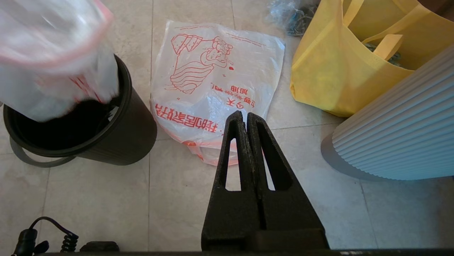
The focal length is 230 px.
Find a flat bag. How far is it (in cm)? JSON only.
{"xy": [216, 81], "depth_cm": 59.4}
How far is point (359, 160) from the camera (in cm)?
50.7
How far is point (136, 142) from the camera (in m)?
0.553
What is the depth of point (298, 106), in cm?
68.6
